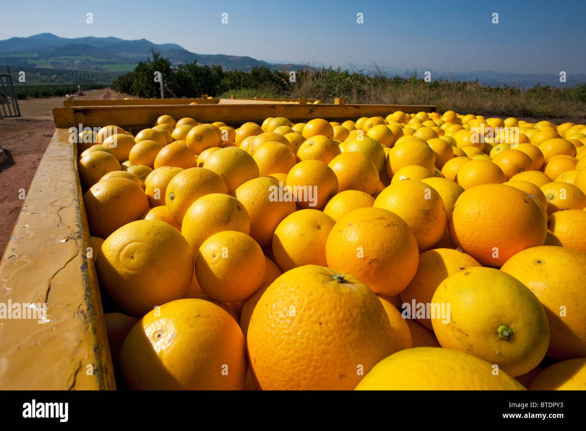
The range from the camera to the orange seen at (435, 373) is 6.3 in.
